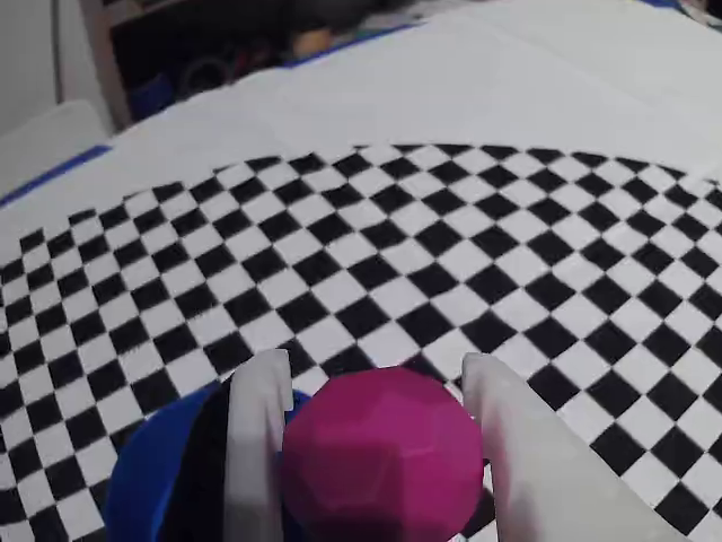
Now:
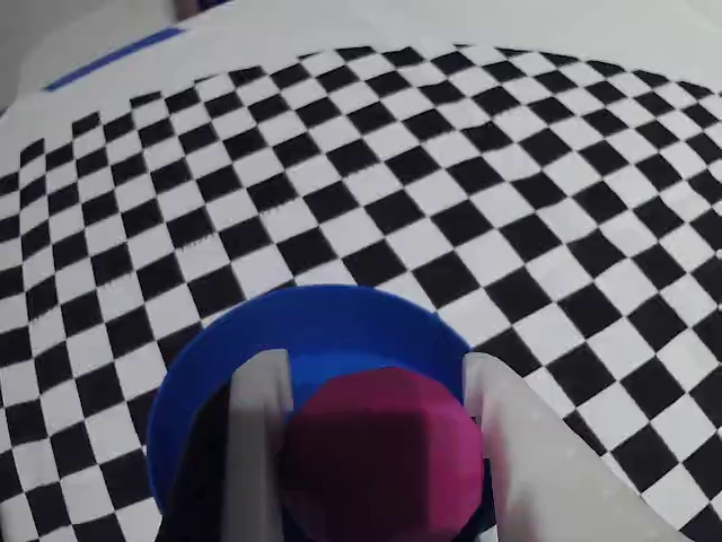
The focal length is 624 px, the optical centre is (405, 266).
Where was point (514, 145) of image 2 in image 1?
[410, 239]
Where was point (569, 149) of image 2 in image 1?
[461, 237]
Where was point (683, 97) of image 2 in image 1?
[576, 169]
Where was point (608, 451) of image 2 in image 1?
hidden
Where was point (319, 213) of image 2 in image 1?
[237, 318]
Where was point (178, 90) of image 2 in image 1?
[110, 208]
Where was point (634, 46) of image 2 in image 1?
[529, 125]
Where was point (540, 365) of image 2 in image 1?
hidden
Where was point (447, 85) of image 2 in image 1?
[347, 188]
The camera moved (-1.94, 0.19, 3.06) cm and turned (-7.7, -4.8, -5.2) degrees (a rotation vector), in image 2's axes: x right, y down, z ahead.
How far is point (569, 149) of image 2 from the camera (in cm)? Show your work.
Same point in image 1: (461, 237)
Lens distortion: too large to triangulate
Estimated depth ~ 28.4 cm
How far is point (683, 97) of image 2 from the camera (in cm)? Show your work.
Same point in image 1: (576, 169)
Lens distortion: too large to triangulate
Estimated depth ~ 31.4 cm
